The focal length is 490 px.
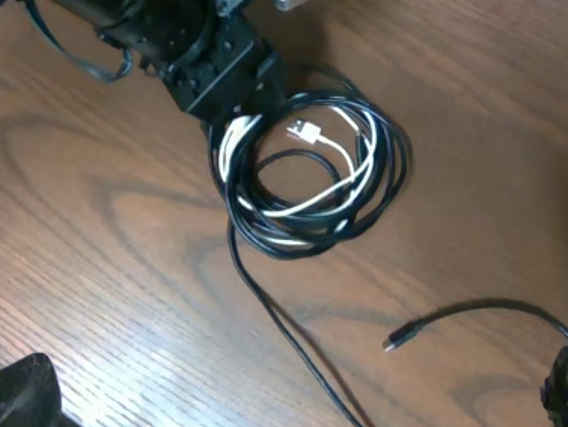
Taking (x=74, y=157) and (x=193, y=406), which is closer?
(x=193, y=406)

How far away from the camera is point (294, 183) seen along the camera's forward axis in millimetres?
409

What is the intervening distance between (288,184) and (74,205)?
0.592 feet

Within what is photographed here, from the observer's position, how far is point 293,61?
0.435 meters

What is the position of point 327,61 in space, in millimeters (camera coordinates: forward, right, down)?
(433, 39, -134)

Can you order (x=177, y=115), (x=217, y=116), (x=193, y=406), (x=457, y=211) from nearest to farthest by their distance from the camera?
1. (x=217, y=116)
2. (x=193, y=406)
3. (x=457, y=211)
4. (x=177, y=115)

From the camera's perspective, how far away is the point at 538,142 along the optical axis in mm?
408

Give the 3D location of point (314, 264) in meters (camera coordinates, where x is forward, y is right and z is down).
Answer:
(0.394, 0.024, 0.041)

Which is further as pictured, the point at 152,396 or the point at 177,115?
the point at 177,115

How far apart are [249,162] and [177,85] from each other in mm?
114

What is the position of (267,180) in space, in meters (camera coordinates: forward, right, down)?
(0.411, -0.014, -0.028)

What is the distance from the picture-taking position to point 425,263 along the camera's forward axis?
390mm

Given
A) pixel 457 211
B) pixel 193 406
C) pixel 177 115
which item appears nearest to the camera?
pixel 193 406

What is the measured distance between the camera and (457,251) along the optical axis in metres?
0.391

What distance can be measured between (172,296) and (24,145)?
0.188 metres

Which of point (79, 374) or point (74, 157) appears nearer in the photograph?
point (79, 374)

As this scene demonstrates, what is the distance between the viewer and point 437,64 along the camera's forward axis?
42.8 cm

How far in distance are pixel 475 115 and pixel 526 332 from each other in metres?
0.183

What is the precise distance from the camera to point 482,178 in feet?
1.323

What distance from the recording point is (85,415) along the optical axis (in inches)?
14.78

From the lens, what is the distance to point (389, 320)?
381 millimetres

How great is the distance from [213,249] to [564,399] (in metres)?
0.330

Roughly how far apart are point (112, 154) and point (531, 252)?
357 mm
